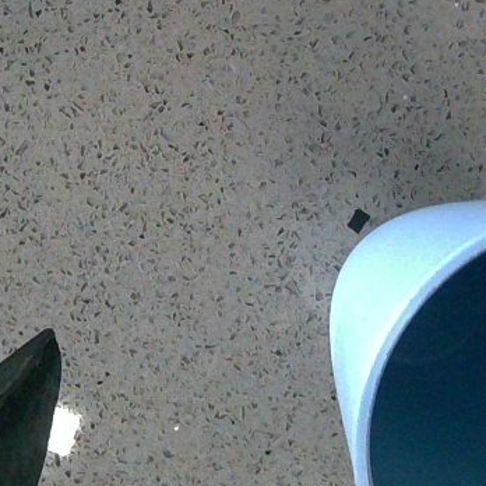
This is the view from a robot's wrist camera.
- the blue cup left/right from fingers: Right by 25 millimetres
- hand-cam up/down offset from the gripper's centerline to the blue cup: Up by 23 millimetres
